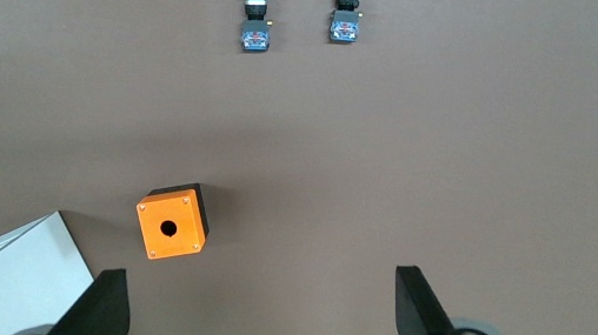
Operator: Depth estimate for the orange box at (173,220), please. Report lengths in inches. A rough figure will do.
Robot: approx. 23 inches
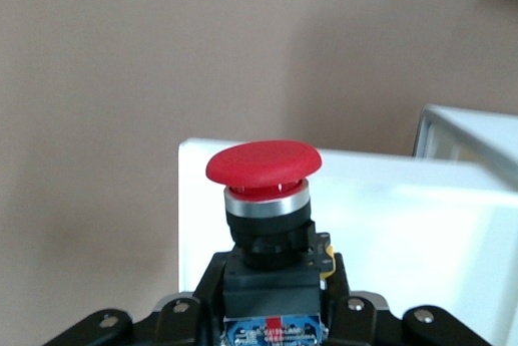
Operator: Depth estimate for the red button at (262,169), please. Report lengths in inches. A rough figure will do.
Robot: approx. 5 inches
